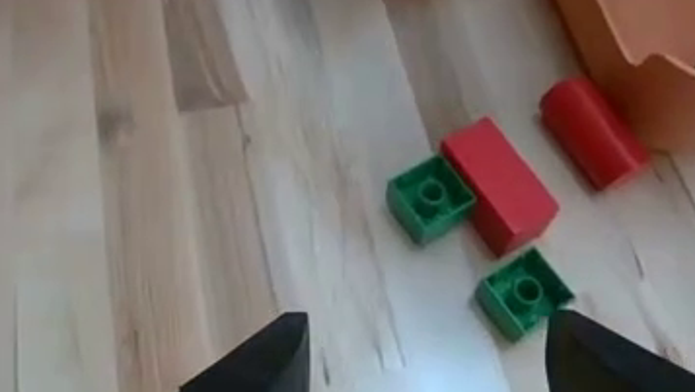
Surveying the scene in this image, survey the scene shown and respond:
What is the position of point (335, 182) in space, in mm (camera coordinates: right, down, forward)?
(-6, -7, 336)

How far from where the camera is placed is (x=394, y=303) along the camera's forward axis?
1.002 ft

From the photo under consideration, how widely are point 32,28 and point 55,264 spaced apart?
0.505ft

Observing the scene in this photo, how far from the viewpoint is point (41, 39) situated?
376mm

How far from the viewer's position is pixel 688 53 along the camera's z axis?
378 millimetres

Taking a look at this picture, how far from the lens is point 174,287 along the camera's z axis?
1.008ft

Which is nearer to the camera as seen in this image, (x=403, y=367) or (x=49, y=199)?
(x=403, y=367)

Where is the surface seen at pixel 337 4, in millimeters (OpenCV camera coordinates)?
(-6, -116, 393)

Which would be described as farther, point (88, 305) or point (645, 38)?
point (645, 38)

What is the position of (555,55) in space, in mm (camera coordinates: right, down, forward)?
(125, -83, 378)

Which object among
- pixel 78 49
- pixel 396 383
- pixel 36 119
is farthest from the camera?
pixel 78 49

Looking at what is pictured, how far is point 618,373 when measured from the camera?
0.076 metres

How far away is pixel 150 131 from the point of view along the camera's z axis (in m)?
0.349

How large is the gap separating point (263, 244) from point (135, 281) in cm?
6.5

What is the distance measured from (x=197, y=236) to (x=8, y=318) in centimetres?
9.5

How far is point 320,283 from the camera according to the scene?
31.0 centimetres

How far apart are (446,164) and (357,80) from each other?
0.277ft

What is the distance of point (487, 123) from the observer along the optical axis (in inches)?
12.59

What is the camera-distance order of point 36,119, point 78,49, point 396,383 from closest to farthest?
point 396,383 < point 36,119 < point 78,49

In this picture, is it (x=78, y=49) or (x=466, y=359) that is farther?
(x=78, y=49)

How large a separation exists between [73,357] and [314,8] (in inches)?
9.42

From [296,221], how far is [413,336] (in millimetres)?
83

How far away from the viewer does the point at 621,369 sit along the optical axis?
0.254 feet
